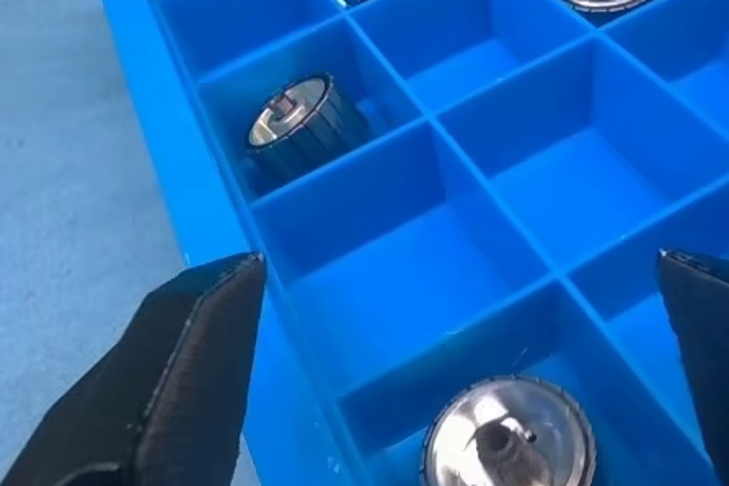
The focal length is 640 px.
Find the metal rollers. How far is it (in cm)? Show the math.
Position in the image: (509, 462)
Endpoints: (423, 465), (596, 465)
Span in the image = 596 - 423 = 173 px
Physical span: about 3.3 cm
Distance from the camera = focal length * physical span / span in the image = 640 * 3.3 / 173 = 12.2 cm
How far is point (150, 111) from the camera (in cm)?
17.5
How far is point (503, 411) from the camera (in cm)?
12.7
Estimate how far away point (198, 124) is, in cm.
16.7
